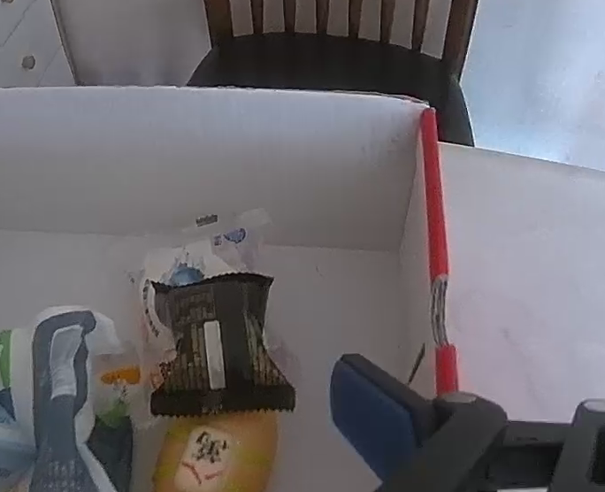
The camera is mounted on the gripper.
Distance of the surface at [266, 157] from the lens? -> 0.320 m
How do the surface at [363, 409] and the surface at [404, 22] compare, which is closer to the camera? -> The surface at [363, 409]
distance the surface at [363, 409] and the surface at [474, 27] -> 1.053 m
